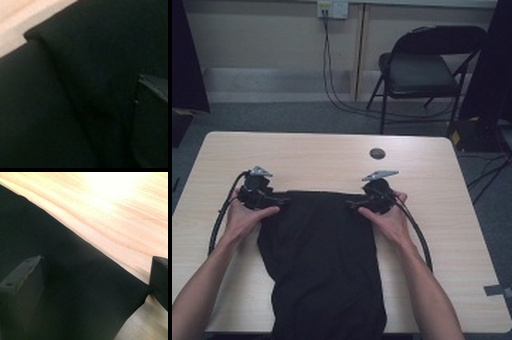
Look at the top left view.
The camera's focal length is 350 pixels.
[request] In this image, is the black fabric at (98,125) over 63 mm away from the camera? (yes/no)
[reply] Yes.
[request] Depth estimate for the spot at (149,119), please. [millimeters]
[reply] I'd say 100 mm.
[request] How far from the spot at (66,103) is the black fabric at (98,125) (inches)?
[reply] Roughly 0.5 in.
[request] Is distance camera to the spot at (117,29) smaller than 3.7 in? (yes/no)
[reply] No.
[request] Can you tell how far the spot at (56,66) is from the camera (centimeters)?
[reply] That's 12.1 cm.
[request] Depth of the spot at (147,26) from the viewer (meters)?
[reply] Its depth is about 0.150 m.
